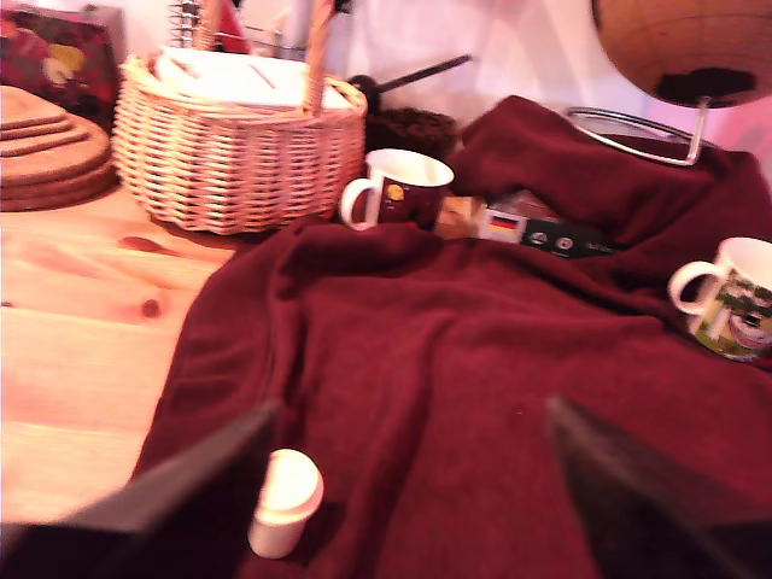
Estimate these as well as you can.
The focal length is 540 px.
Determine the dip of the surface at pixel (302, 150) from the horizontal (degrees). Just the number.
81

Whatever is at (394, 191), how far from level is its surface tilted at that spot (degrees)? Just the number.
86

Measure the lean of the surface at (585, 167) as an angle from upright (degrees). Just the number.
33

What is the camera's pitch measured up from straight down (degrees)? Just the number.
57

